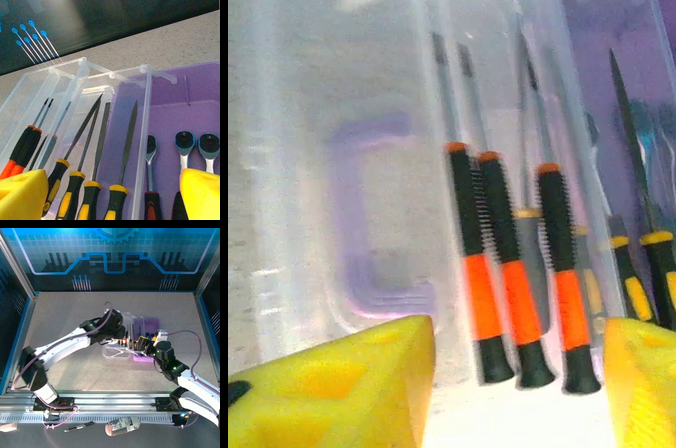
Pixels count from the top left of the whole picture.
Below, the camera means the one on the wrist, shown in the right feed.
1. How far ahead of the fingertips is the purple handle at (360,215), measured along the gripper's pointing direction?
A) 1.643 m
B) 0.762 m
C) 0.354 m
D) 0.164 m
D)
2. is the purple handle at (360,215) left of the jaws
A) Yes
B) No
A)
